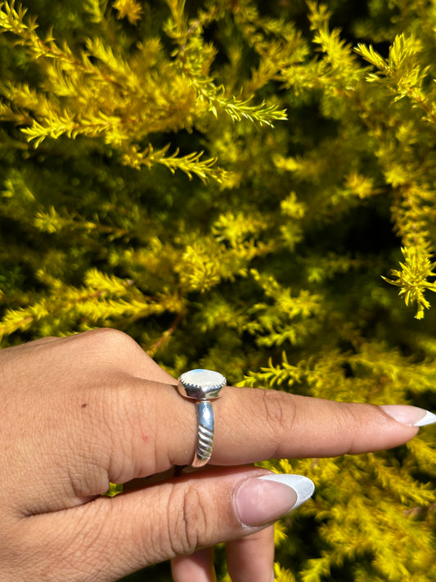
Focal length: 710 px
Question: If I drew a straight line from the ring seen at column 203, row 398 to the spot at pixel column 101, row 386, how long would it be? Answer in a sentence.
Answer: The ring seen at column 203, row 398 and the spot at pixel column 101, row 386 sit about 2.7 centimetres from each other.

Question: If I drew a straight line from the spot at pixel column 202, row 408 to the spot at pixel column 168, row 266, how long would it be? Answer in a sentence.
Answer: The spot at pixel column 202, row 408 and the spot at pixel column 168, row 266 sit about 6.1 centimetres from each other.

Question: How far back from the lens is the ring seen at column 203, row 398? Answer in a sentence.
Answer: Along the camera's viewing axis, the ring seen at column 203, row 398 is 18.5 centimetres out.

